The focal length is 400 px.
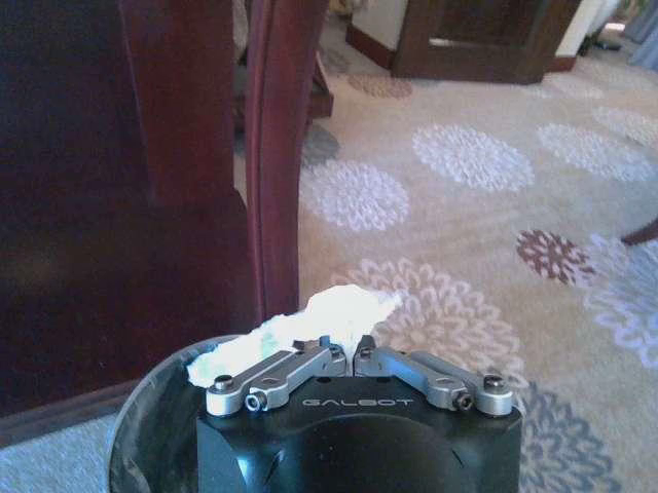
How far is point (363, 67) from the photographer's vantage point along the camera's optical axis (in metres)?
1.892

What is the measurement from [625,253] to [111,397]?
1.284m

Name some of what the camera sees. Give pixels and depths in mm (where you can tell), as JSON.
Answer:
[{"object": "white paper scrap", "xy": [334, 312]}, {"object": "table leg", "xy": [273, 154], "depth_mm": 514}]

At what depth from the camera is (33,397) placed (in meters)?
0.573

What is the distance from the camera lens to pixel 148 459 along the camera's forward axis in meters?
0.417

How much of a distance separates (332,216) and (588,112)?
1.568 metres

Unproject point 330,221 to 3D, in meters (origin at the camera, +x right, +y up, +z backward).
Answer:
(0.015, 0.071, -1.037)

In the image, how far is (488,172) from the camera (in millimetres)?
1335

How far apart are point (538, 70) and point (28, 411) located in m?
2.349

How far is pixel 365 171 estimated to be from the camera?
1235 mm

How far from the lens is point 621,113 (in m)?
1.921

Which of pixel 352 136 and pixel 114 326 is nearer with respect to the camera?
pixel 114 326

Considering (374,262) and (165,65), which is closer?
(165,65)

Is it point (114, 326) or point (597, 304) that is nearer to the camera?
point (114, 326)

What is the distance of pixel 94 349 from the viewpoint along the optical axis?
0.637 metres

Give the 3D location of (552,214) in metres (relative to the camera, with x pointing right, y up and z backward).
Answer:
(0.683, 0.104, -1.199)

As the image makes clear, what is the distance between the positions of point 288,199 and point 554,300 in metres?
0.723

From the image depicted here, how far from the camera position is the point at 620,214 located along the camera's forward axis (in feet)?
4.123
